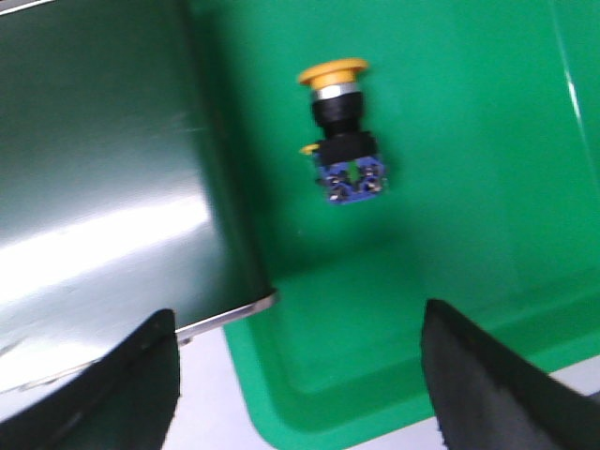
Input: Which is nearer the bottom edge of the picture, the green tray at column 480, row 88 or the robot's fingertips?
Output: the robot's fingertips
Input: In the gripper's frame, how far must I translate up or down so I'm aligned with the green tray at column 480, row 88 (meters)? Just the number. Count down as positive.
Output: -0.04
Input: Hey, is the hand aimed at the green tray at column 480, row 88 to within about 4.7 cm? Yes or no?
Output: no
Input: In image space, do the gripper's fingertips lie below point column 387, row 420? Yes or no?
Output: no
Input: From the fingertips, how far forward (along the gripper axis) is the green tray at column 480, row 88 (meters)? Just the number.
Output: 0.19
